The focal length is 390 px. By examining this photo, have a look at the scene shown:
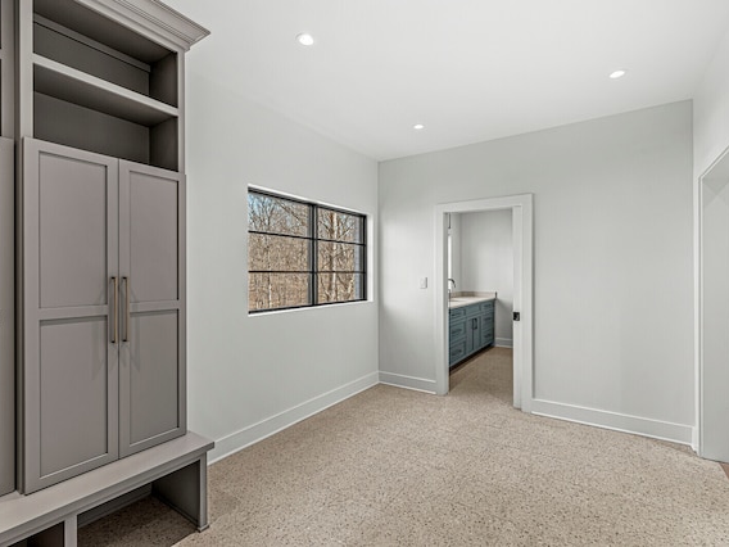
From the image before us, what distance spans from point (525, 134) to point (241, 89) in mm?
2621

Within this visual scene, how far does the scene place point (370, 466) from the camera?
8.90 ft

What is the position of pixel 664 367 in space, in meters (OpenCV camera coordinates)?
(2.43, 0.77, 3.19)

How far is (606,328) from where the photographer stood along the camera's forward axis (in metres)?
3.43

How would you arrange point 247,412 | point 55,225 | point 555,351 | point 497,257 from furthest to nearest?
1. point 497,257
2. point 555,351
3. point 247,412
4. point 55,225

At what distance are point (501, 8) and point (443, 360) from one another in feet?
10.7

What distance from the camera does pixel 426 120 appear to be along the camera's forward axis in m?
3.50

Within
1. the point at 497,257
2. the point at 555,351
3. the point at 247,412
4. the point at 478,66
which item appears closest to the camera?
the point at 478,66

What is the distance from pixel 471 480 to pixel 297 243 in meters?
2.40

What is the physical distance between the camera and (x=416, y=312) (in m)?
4.48

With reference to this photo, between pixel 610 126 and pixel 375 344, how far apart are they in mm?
3190

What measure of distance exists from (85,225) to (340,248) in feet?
8.95

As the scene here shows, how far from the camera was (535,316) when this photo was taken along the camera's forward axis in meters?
3.76

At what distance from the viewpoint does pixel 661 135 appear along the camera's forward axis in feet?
10.4

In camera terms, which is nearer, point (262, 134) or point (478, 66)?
point (478, 66)

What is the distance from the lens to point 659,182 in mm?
3198

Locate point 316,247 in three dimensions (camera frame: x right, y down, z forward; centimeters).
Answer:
(-48, -26, 393)

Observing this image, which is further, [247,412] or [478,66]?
[247,412]

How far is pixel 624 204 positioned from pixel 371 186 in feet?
8.30

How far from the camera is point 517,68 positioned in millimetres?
2630

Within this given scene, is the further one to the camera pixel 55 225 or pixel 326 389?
pixel 326 389

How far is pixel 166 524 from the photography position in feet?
6.96

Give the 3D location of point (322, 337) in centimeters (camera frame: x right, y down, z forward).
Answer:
(-41, 62, 387)
